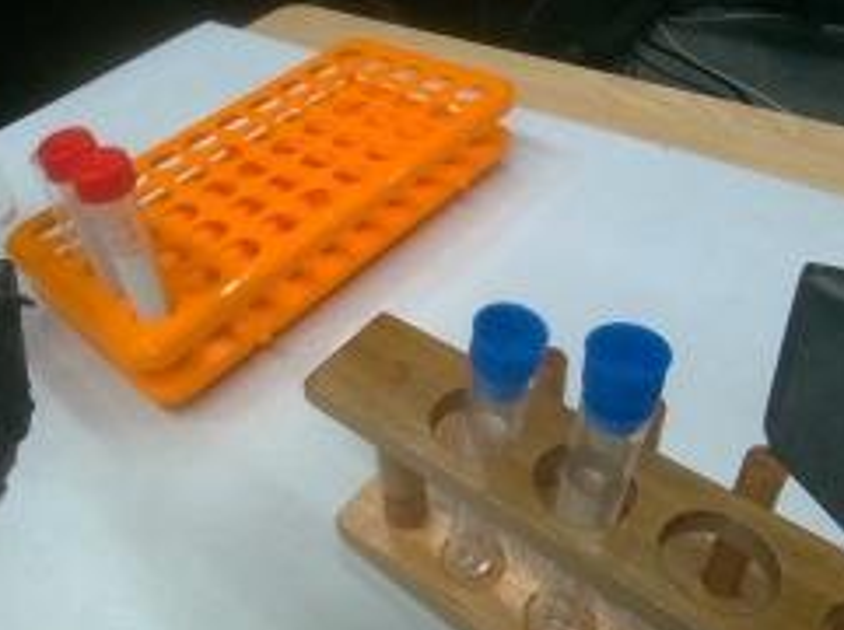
Please tell me the depth of the orange rack @ x=295, y=183 as seen from the camera. -> That's 361 millimeters.
Along whichever side is longest, how long is the small blue cap @ x=632, y=355? -> It comes to about 22 millimeters.
